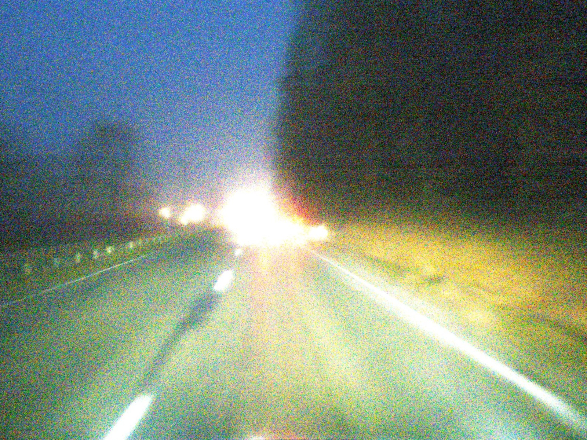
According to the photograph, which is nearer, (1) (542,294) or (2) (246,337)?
(2) (246,337)

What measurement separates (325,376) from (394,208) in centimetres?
2526

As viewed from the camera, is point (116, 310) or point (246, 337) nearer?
point (246, 337)

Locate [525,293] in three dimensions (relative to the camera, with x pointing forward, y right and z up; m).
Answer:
(10.23, 4.00, -1.21)

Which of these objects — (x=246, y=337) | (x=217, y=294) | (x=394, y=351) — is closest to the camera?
(x=394, y=351)

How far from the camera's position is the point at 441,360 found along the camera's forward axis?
7022 millimetres

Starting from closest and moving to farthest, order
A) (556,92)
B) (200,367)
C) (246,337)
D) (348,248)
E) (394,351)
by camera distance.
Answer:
(200,367) → (394,351) → (246,337) → (556,92) → (348,248)

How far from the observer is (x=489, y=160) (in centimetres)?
1919

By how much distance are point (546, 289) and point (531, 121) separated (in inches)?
293

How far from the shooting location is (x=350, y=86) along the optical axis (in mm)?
26572

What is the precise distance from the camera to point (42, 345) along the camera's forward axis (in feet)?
24.7

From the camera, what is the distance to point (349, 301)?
11.9m

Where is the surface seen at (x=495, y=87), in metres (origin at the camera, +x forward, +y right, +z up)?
(16.40, 5.60, 3.49)

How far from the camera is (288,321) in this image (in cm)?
936

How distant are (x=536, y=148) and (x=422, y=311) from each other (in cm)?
803

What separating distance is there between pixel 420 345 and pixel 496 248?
7390 millimetres

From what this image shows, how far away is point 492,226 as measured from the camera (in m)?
17.7

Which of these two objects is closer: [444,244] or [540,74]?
[540,74]

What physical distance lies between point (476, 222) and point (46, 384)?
51.0 ft

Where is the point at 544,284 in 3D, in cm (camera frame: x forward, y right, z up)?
(1019, 431, -106)

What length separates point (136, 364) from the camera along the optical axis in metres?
6.65

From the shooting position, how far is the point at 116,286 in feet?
44.2

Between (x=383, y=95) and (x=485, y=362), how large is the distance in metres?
24.6
